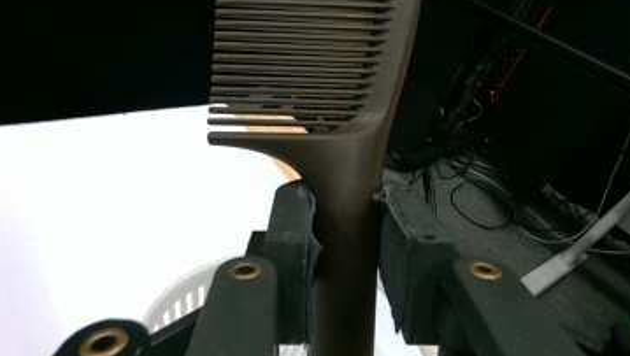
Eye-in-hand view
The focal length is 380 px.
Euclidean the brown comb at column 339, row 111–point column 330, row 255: 3.4 cm
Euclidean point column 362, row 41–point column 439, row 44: 142.2 cm
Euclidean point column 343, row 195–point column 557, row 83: 158.9 cm
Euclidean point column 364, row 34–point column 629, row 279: 186.5 cm
